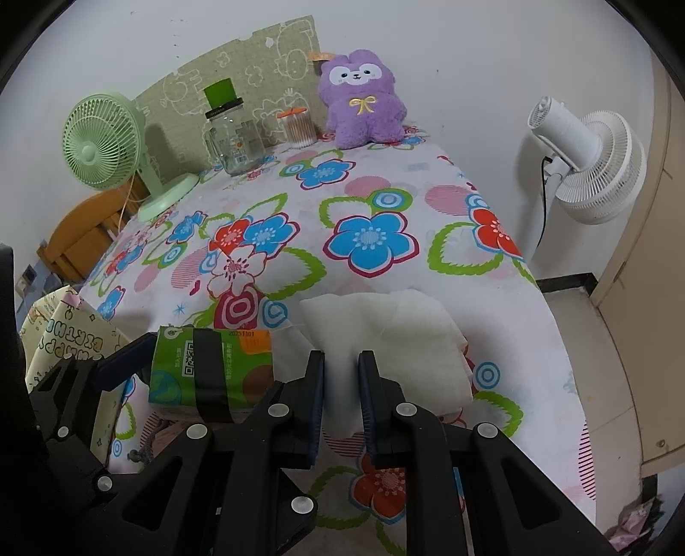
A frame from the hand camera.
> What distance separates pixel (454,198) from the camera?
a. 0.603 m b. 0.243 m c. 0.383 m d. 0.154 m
b
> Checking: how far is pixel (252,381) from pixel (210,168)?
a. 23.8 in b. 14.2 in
a
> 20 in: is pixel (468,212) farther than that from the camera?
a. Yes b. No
b
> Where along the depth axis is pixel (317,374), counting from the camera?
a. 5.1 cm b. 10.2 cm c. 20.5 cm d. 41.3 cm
b
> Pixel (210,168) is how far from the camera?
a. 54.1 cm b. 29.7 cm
a
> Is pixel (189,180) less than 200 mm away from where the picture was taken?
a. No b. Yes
a
